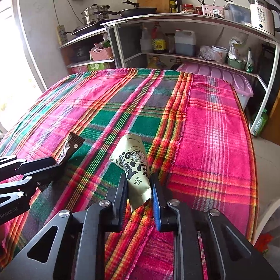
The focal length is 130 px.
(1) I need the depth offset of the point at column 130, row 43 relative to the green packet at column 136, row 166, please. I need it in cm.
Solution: about 72.0 cm
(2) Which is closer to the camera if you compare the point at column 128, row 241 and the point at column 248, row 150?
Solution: the point at column 128, row 241
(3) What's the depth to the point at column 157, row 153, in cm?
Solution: about 14.9 cm
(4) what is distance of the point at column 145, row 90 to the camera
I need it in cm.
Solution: about 25.0 cm
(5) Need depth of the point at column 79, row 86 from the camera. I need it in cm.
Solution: about 33.3 cm
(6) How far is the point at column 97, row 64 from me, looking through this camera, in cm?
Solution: about 99.0 cm
